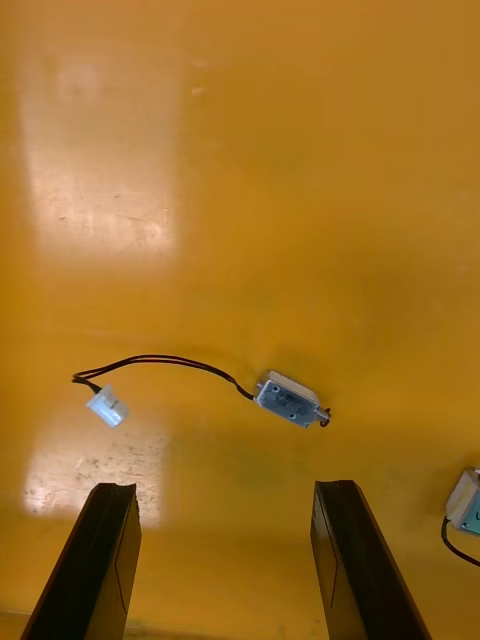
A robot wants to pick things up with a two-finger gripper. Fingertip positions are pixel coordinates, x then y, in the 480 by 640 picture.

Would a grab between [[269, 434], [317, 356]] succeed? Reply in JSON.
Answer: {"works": true}

